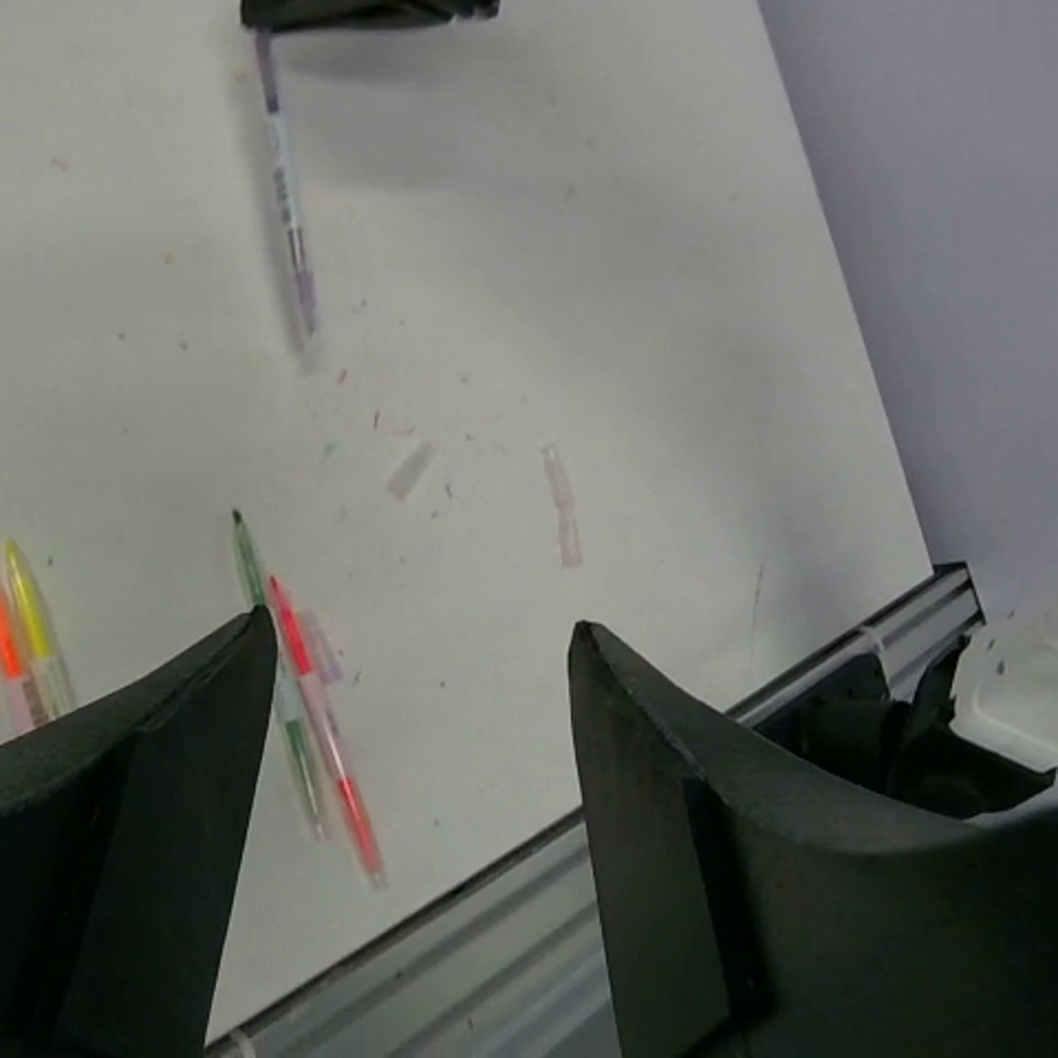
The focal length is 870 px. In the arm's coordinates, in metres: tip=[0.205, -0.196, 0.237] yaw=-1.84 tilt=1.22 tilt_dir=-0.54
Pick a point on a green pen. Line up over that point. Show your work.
Green pen: pixel (298, 770)
Going straight down, the gripper lands at: (89, 696)
Gap right in the picture ≈ 0.089 m
Gap up in the picture ≈ -0.027 m
Picture right, in the arm's axes = (cos(yaw), sin(yaw)) = (cos(-1.84), sin(-1.84)) = (-0.266, -0.964)
Picture up, in the arm's axes = (-sin(yaw), cos(yaw)) = (0.964, -0.266)
Move = gap right · picture right + gap up · picture up = 0.089 · (-0.266, -0.964) + (-0.027) · (0.964, -0.266) = (-0.050, -0.079) m
New position = tip + move = (0.205, -0.196) + (-0.050, -0.079) = (0.155, -0.275) m
Length of the move = √((-0.050)² + (-0.079)²) = 0.093 m
Lined up before the move (within 0.02 m)? 0.093 ≥ 0.02, so no
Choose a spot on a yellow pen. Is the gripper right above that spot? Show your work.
Yellow pen: pixel (45, 660)
Going straight down, the gripper lands at: (89, 696)
Gap right in the picture ≈ -0.018 m
Gap up in the picture ≈ 0.012 m
Picture right, in the arm's axes = (cos(yaw), sin(yaw)) = (cos(-1.84), sin(-1.84)) = (-0.266, -0.964)
Picture up, in the arm's axes = (-sin(yaw), cos(yaw)) = (0.964, -0.266)
Move = gap right · picture right + gap up · picture up = -0.018 · (-0.266, -0.964) + 0.012 · (0.964, -0.266) = (0.016, 0.014) m
New position = tip + move = (0.205, -0.196) + (0.016, 0.014) = (0.221, -0.182) m
Length of the move = √(0.016² + 0.014²) = 0.021 m
Lined up (within 0.02 m)? 0.021 ≥ 0.02, so no
